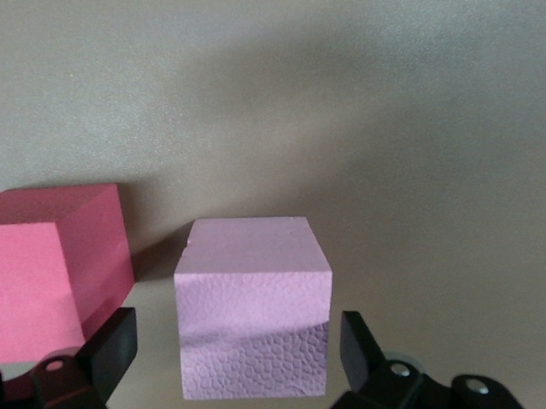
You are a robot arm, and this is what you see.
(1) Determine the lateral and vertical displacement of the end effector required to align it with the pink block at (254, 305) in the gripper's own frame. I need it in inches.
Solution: right: 0.3, up: 0.9
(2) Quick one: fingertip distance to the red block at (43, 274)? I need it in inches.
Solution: 3.4
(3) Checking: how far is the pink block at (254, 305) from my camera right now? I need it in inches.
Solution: 5.3
